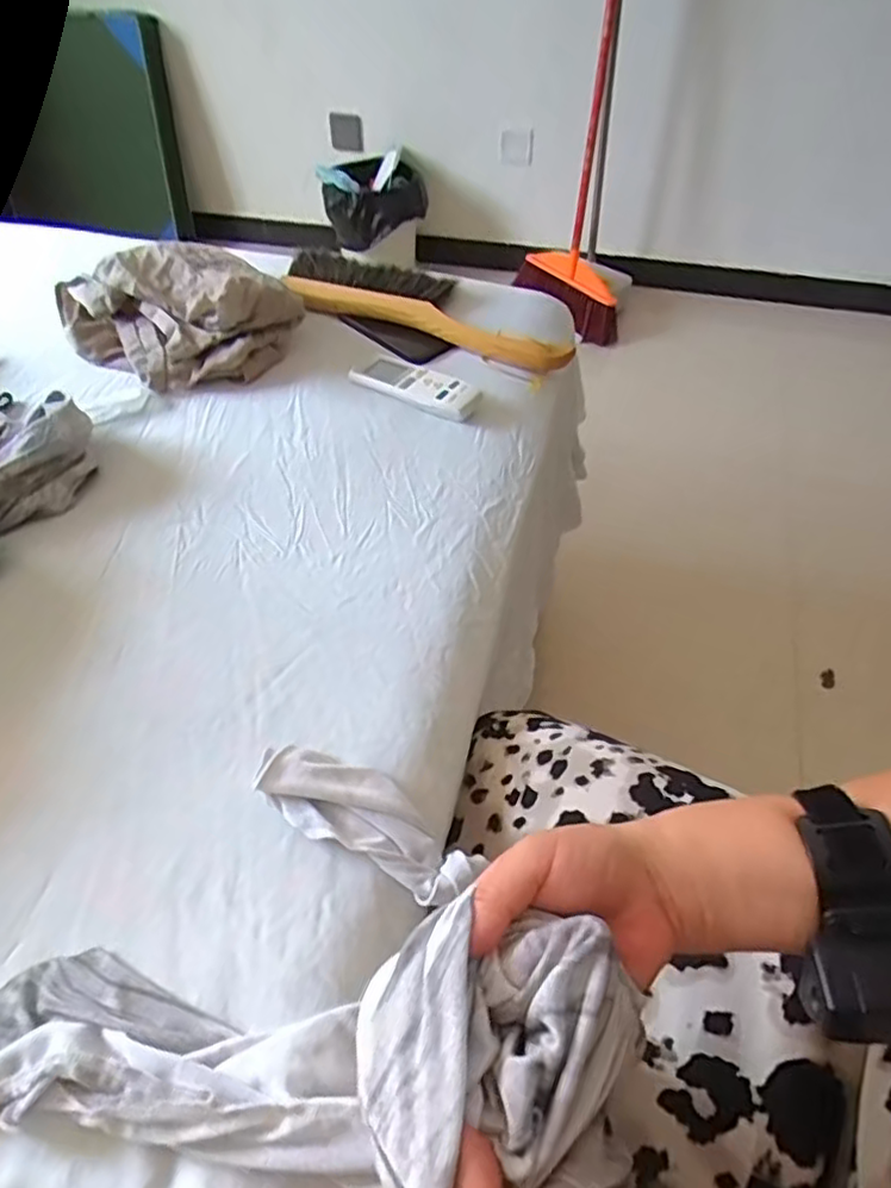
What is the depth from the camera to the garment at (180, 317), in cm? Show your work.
Edge pixels: (63, 330), (299, 300)
Real size across the view ~ 28.2 cm
Apparent size = sqrt((299 - 63)**2 + (330 - 300)**2) = 238 px
Focal length ~ 690 px
Distance = focal length * real size / apparent size = 690 * 28.2 / 238 = 81.8 cm
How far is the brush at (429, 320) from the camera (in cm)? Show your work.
Edge pixels: (281, 279), (569, 362)
Real size across the view ~ 38.2 cm
Apparent size = sqrt((569 - 281)**2 + (362 - 279)**2) = 300 px
Distance = focal length * real size / apparent size = 690 * 38.2 / 300 = 87.9 cm
